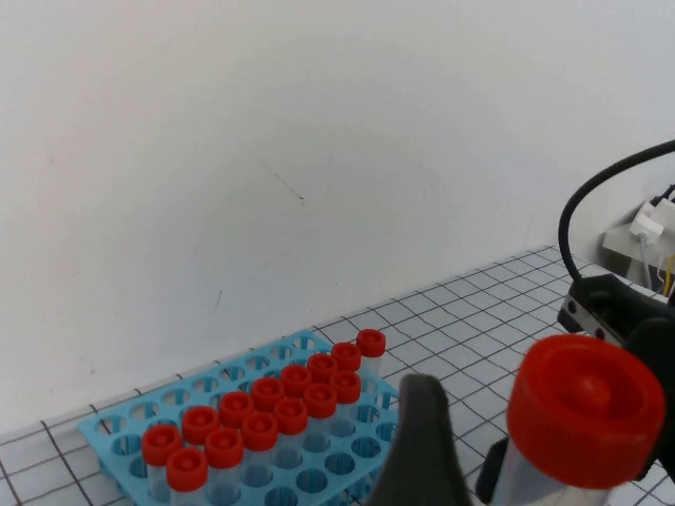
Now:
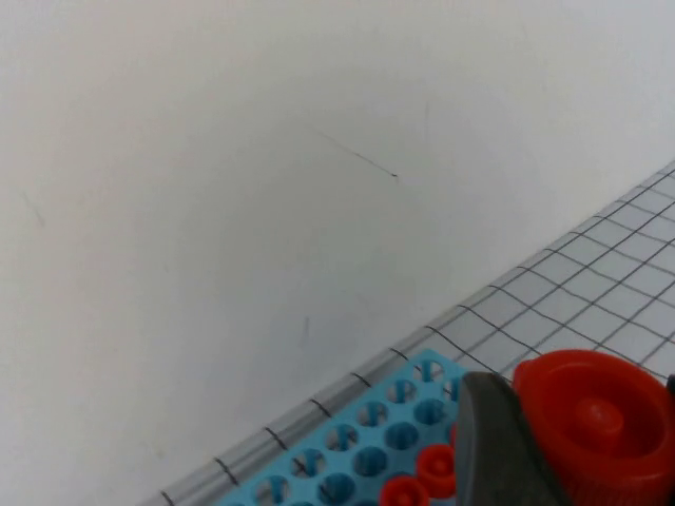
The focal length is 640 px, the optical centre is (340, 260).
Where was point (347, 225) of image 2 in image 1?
[264, 223]
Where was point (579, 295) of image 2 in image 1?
[429, 323]
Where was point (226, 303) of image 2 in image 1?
[167, 258]
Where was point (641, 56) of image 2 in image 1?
[496, 159]
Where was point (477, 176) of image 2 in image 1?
[364, 214]
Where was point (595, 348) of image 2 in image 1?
[431, 356]
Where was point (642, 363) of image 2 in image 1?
[463, 369]
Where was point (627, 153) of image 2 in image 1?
[481, 229]
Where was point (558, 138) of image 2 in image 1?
[428, 203]
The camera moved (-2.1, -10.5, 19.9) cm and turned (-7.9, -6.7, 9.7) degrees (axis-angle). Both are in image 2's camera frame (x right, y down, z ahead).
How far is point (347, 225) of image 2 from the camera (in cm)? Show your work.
In image 1: (264, 223)
Lens distortion: small
With the camera's turn undone = (264, 223) rotated by (7.9, 6.7, -9.7) degrees = (326, 141)
Parallax in y = 141 - 225 = -84 px
Pixels from centre = 141 - 260 = -119 px
Depth = (focal length * move down - pixels from centre * move ahead) / parallax = (640 * (-10.5) - (-119) * 19.9) / (-84) = (-6720 - (-2368.1)) / (-84) = -4351.9 / (-84) = 51.8 cm
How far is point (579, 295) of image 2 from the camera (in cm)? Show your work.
In image 1: (429, 323)
Lens distortion: small
With the camera's turn undone = (429, 323) rotated by (7.9, 6.7, -9.7) degrees = (508, 213)
Parallax in y = 213 - 295 = -82 px
Pixels from centre = 213 - 260 = -47 px
Depth = (focal length * move down - pixels from centre * move ahead) / parallax = (640 * (-10.5) - (-47) * 19.9) / (-82) = (-6720 - (-935.3)) / (-82) = -5784.7 / (-82) = 70.5 cm
